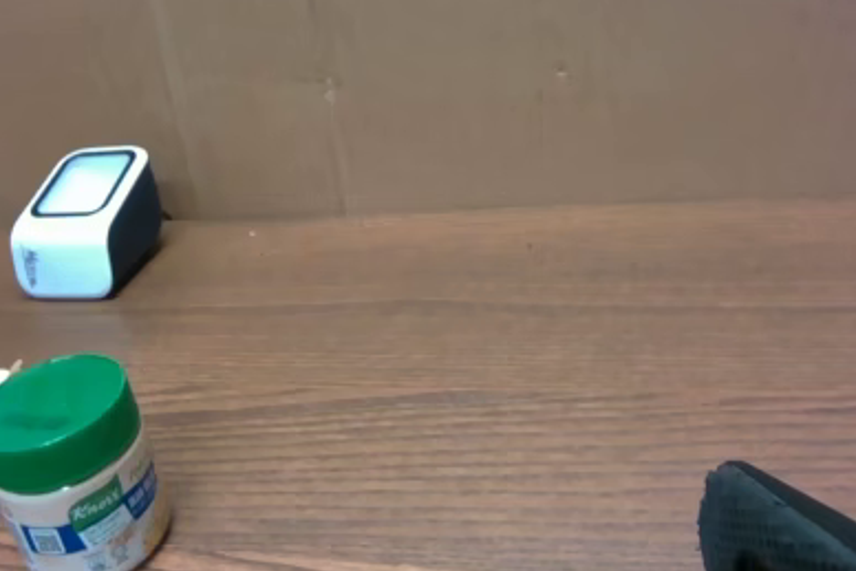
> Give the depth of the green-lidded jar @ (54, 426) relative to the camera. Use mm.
Around 289 millimetres.
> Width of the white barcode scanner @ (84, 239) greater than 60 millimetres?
yes
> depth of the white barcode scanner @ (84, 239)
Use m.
The camera is 0.555 metres from the white barcode scanner @ (84, 239).
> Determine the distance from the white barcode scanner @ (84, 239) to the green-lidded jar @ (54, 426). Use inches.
approx 11.4 inches
